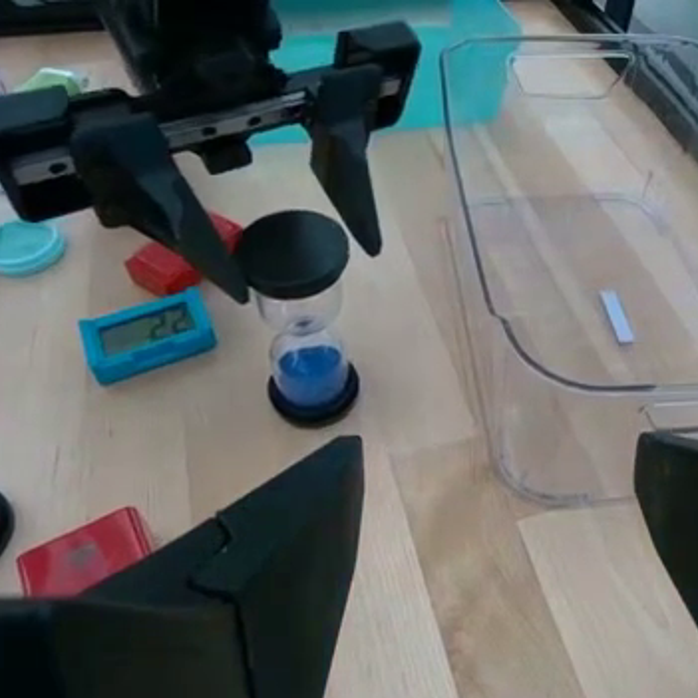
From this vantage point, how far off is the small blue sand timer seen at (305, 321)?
Looks like 27.2 centimeters.
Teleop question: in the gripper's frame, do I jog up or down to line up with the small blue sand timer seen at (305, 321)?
Move down.
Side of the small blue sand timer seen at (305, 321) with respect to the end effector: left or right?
Should be left.
